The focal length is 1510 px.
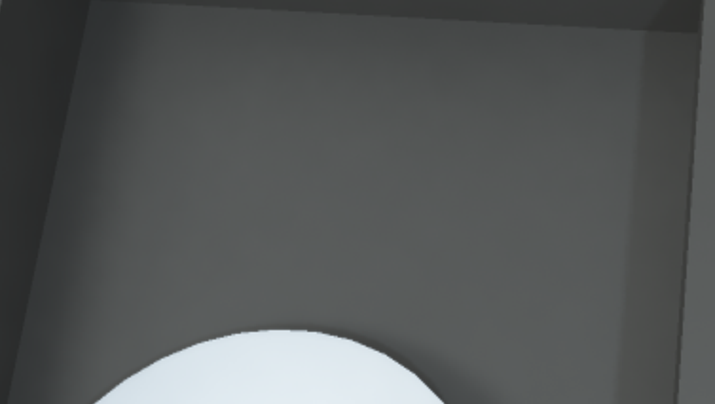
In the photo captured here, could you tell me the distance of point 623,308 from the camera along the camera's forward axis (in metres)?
0.516

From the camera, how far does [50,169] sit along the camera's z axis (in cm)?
56.3

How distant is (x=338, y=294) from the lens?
0.535 metres

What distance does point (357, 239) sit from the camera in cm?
54.0

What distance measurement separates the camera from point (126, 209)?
55.8 centimetres

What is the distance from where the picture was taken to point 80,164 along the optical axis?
56.7 cm

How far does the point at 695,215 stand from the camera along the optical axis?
0.448 meters

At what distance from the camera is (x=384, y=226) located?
1.770 feet
